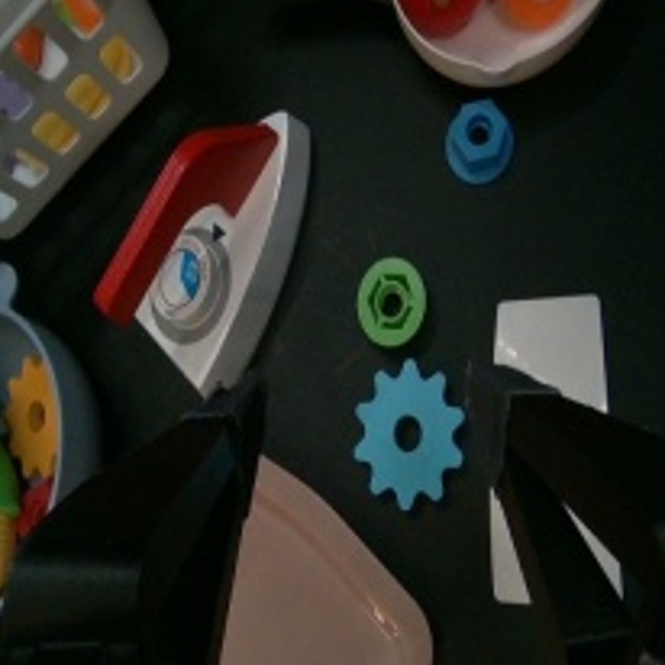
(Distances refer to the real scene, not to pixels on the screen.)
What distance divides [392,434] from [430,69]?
14.5cm

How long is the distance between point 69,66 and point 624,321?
280mm

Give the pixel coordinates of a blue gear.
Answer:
[414,434]

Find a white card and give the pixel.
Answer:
(556, 353)

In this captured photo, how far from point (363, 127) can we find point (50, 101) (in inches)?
6.41

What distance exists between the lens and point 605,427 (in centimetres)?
9.8

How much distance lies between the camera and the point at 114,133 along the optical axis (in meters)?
0.32

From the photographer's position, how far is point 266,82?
29.4 centimetres

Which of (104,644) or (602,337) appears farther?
(602,337)

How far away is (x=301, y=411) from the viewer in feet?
0.83

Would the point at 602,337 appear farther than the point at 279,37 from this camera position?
No

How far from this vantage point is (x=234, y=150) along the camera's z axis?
0.23 meters

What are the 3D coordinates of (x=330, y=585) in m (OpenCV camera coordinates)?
(-0.001, 0.087, 0.234)

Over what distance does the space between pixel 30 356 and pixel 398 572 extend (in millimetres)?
216

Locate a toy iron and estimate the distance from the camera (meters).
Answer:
(204,240), 0.251 meters

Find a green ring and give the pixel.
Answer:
[395,305]

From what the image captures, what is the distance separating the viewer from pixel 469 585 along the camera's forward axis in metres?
0.22

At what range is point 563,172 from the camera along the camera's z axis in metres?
0.24

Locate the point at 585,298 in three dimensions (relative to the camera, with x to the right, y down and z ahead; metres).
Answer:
(0.114, -0.011, 0.224)

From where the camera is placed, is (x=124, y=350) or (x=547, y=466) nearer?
(x=547, y=466)

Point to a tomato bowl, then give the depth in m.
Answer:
(495,56), 0.248 m

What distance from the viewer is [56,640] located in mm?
71
